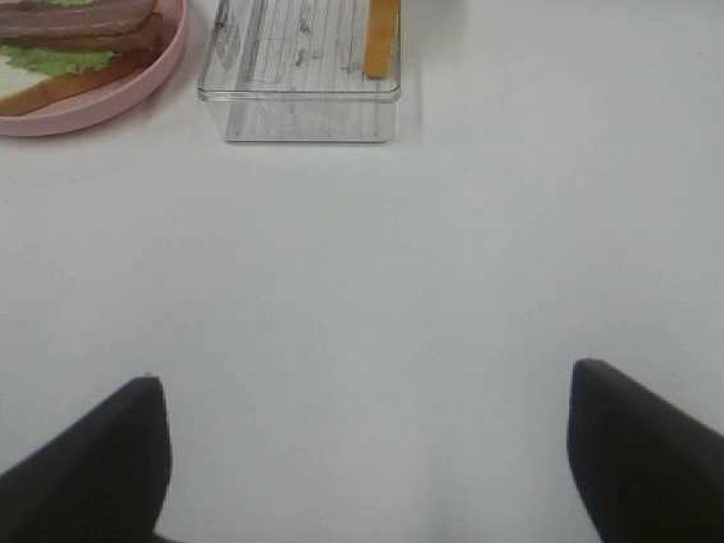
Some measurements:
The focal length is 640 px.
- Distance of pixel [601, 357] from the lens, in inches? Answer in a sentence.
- Pixel [601, 357] is at a depth of 13.9 inches.
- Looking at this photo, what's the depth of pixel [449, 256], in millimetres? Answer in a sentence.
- From the lens, pixel [449, 256] is about 391 millimetres away.
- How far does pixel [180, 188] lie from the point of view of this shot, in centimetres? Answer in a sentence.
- Pixel [180, 188] appears at a camera distance of 42.5 centimetres.
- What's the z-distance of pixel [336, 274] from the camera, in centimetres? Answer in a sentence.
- From the viewpoint of this photo, pixel [336, 274] is 38.6 centimetres away.
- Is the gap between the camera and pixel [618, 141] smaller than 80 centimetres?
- yep
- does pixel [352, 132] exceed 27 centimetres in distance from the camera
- yep
